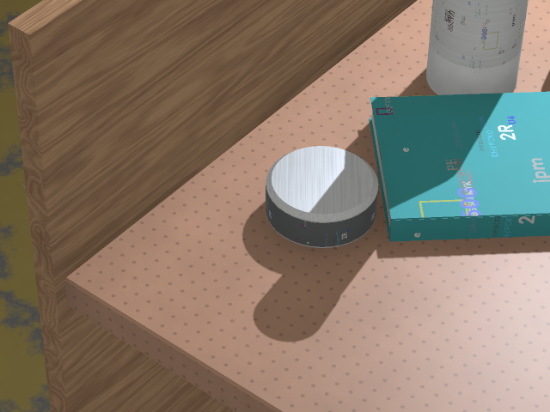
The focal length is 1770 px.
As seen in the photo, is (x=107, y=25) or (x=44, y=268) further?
(x=44, y=268)

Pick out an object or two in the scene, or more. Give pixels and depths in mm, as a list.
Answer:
- can (321, 196): 1318 mm

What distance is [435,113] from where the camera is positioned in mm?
1410

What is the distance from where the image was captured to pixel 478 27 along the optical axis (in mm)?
1398

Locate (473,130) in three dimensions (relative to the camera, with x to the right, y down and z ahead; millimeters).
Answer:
(156, -60, 1396)

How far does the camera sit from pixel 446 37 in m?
1.420

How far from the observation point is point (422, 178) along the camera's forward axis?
1.353m

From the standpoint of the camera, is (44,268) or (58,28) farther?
(44,268)

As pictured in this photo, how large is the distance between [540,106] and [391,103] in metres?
0.120

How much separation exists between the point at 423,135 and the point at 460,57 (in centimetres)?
7.9

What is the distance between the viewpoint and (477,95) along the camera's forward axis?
4.685 feet

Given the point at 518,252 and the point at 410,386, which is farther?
the point at 518,252

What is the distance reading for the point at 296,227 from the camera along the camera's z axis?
4.314 feet

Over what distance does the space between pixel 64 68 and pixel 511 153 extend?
0.381 metres

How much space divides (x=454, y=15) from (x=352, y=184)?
175mm

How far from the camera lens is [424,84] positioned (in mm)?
1474

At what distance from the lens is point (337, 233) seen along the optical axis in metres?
1.315

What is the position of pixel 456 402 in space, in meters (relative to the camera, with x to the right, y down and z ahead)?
(0.125, 0.136, 1.218)
